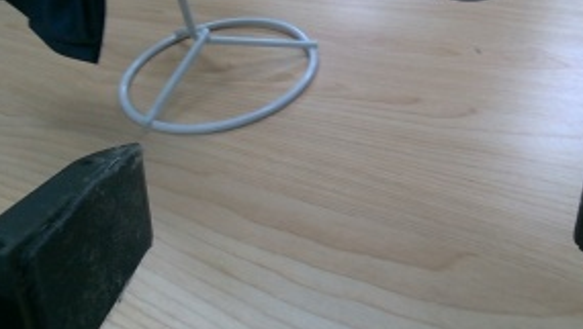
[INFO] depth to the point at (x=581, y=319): 15.8cm.
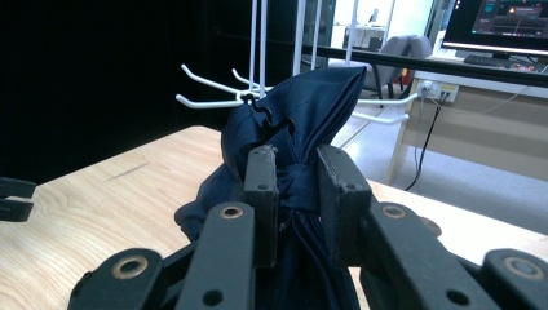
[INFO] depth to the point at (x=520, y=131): 118.6cm.
